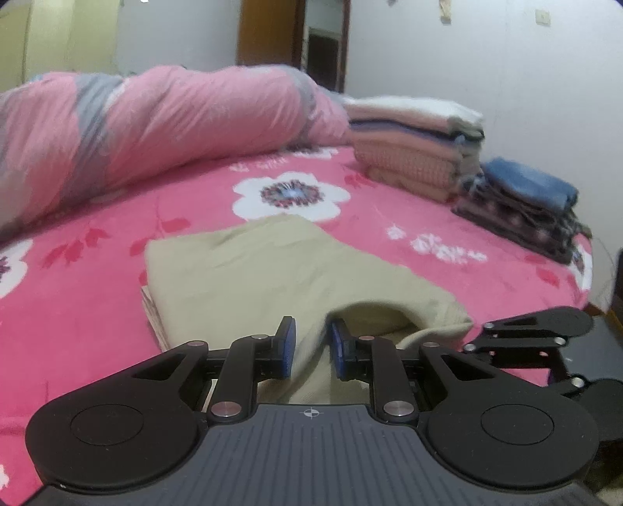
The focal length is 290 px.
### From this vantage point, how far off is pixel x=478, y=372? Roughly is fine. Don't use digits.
Seven centimetres

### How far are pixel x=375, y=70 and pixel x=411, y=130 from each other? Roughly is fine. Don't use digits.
One hundred fifty-nine centimetres

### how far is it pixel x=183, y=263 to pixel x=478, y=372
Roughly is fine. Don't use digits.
Twenty-four centimetres

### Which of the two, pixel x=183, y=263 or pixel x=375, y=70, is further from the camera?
Pixel x=375, y=70

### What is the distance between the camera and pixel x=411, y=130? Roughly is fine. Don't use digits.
Fifty-seven centimetres

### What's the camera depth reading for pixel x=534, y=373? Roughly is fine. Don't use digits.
Nineteen centimetres

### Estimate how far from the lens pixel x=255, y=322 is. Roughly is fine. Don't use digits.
Nineteen centimetres

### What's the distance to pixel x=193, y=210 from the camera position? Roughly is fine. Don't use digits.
Forty-eight centimetres

